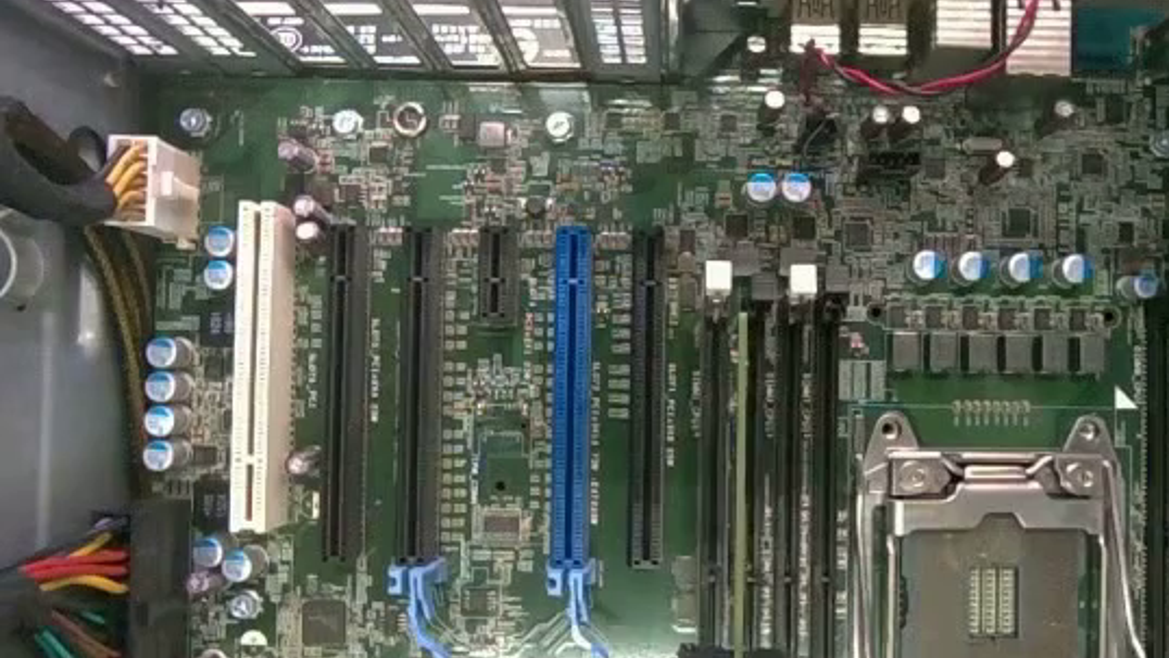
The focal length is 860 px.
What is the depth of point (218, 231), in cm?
22.6
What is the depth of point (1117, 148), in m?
0.241
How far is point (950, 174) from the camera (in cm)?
24.0
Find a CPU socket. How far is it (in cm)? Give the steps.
Location: (996, 641)
Edges: (858, 597), (1130, 603)
Apparent span = √((1130 − 858)² + (603 − 597)²) = 272 px
Real span ≈ 7.6 cm
Depth = focal length × real span / apparent span = 860 × 7.6 / 272 = 24.0 cm
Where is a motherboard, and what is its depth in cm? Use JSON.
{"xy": [568, 385], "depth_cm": 23.0}
